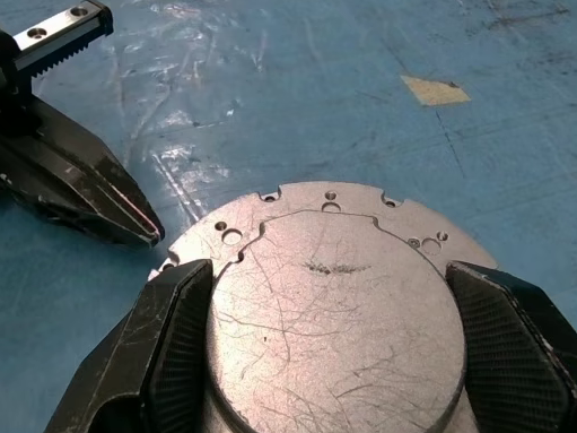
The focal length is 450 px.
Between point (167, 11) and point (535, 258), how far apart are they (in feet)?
0.795

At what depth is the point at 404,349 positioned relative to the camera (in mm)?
85

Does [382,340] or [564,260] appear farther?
[564,260]

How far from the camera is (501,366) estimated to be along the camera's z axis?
0.255 feet

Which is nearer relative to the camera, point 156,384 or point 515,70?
point 156,384

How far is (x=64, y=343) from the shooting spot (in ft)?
0.450

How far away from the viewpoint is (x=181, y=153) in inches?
7.68

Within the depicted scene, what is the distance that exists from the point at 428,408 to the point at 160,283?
53 millimetres

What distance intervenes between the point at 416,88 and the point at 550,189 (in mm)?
77

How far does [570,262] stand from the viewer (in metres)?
0.156

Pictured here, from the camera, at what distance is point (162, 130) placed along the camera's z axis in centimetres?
20.4

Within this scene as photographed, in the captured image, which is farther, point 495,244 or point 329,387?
point 495,244

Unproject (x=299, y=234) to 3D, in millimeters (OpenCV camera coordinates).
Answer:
(3, 4, 101)

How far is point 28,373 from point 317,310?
0.098 meters

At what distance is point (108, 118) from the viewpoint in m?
0.211

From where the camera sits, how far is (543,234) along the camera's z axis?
0.164 m

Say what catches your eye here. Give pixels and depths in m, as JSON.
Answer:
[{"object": "small beige scrap", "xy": [435, 91], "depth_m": 0.217}]

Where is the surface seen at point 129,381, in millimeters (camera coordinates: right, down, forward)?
(-22, 23, 61)
